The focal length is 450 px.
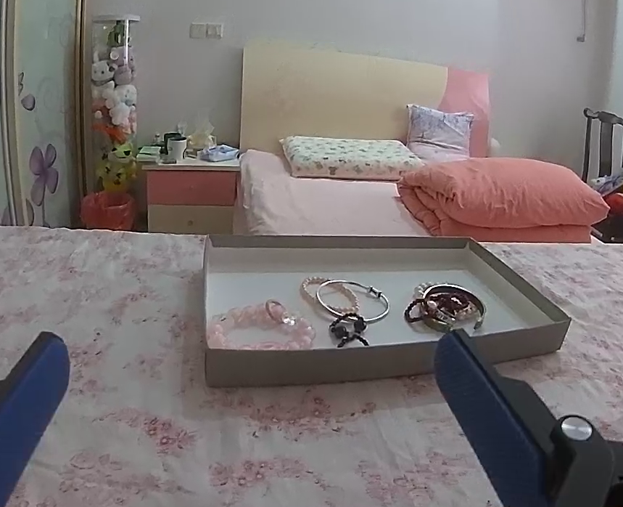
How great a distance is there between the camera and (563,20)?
2.43 m

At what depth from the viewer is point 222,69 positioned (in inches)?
85.89

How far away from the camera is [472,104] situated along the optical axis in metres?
2.44

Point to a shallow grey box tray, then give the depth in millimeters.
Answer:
[314,368], 311 millimeters

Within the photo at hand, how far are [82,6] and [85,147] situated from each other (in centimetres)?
78.8

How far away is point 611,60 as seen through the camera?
2.53m

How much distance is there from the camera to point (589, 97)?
8.828 feet

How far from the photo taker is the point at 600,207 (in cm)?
138.9

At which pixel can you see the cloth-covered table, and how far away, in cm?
(184,501), 21.1 cm

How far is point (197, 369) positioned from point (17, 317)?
0.580 ft

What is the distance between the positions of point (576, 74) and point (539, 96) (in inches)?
16.88

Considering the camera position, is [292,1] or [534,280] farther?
[292,1]

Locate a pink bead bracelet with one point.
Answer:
[261, 327]

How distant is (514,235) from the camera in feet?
4.56

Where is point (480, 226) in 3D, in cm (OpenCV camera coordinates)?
(55.1, -7.6, 137.4)

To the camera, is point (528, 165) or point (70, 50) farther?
point (70, 50)

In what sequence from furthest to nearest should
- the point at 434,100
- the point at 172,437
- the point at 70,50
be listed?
the point at 434,100, the point at 70,50, the point at 172,437

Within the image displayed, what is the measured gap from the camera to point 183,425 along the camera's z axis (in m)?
0.27

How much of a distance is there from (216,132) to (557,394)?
2252 millimetres

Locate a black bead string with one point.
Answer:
(349, 327)

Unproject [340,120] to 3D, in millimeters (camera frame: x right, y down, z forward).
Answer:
(167, -712, 2344)
